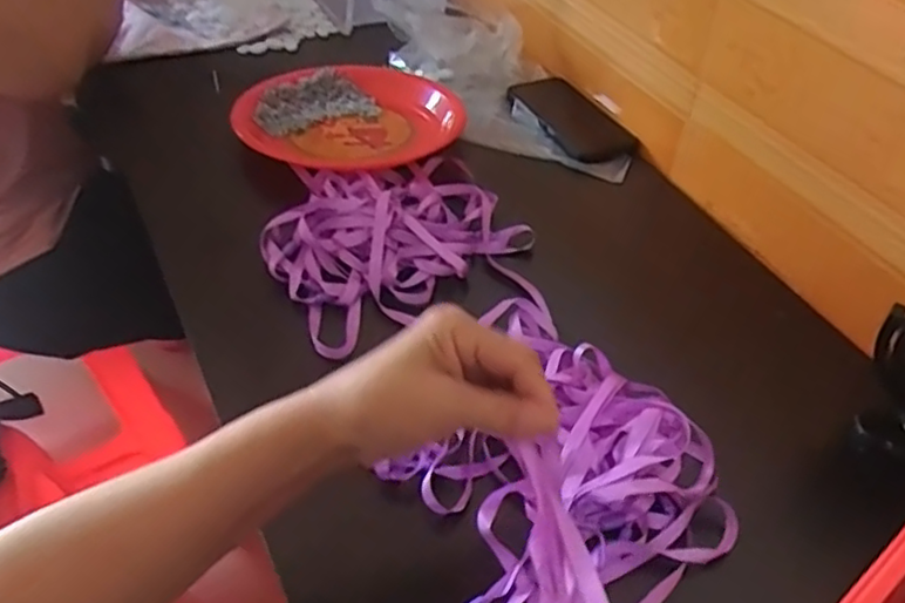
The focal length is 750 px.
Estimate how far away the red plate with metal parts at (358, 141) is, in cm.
79.3
